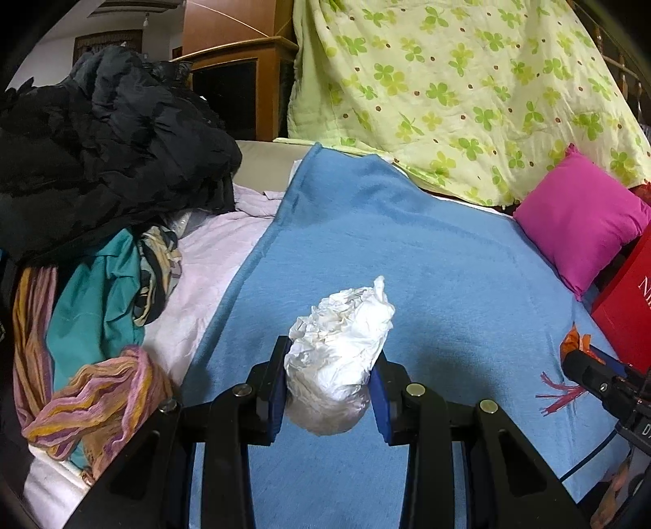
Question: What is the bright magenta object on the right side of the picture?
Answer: Pillow

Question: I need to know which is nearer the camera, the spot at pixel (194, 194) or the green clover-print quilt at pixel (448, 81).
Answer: The spot at pixel (194, 194).

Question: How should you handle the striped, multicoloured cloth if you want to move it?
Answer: Pinch a loose fold and lift it slowly so that it doesn't drag the other fabrics along with it.

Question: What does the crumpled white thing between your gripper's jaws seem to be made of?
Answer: It seems to be made of thin, crinkly plastic, like a bag.

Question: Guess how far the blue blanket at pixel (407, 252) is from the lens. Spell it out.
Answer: Forty-three centimetres.

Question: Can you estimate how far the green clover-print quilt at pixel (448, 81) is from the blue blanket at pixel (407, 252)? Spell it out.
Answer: Seventy-seven centimetres.

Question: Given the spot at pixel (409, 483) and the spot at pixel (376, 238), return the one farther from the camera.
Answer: The spot at pixel (376, 238).

